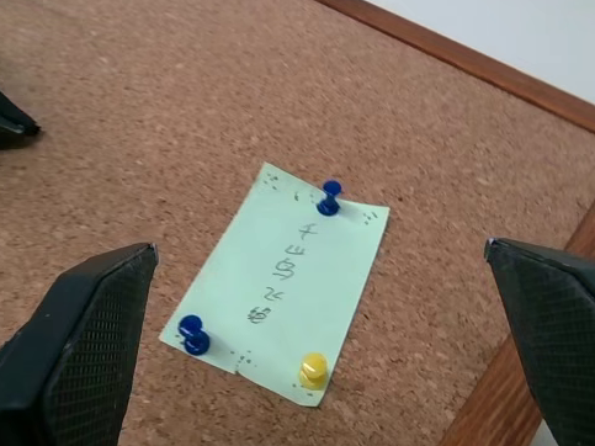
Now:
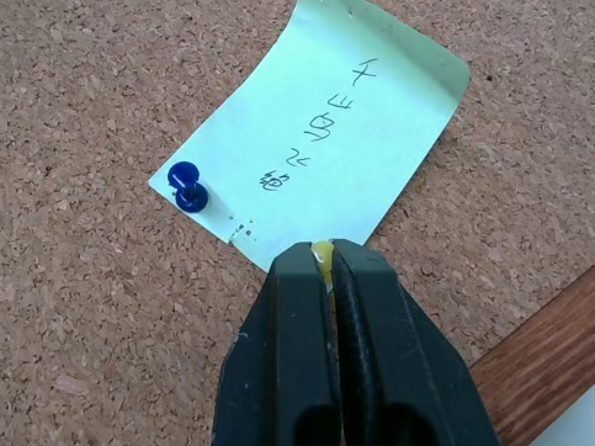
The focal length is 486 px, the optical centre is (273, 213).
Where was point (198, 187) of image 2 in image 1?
[201, 333]
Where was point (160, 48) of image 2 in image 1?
[145, 229]
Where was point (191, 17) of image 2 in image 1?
[164, 200]
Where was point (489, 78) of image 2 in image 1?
[400, 199]
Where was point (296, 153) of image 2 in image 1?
[271, 290]
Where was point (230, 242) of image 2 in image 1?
[236, 372]
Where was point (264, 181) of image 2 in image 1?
[251, 317]
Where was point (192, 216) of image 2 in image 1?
[200, 357]
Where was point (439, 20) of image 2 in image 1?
[352, 164]
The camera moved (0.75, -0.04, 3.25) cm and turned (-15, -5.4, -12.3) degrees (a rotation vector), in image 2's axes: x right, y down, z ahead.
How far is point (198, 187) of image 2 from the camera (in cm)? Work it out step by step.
Match in image 1: (201, 333)
Lens distortion: small
Without the rotation = (201, 333) rotated by (15, 5.4, 12.3) degrees = (239, 191)
Parallax in x = 239 - 198 = 41 px
Pixels from centre = 239 - 273 = -34 px
Depth = (focal length * move right - pixels from centre * move ahead) / parallax = (486 * 0.75 - (-34) * 3.25) / 41 = (364.5 - (-110.5)) / 41 = 475 / 41 = 11.6 cm
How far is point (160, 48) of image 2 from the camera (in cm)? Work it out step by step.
Match in image 1: (145, 229)
Lens distortion: small
Without the rotation = (145, 229) rotated by (15, 5.4, 12.3) degrees = (203, 78)
Parallax in x = 203 - 160 = 43 px
Pixels from centre = 203 - 273 = -70 px
Depth = (focal length * move right - pixels from centre * move ahead) / parallax = (486 * 0.75 - (-70) * 3.25) / 43 = (364.5 - (-227.5)) / 43 = 592 / 43 = 13.8 cm
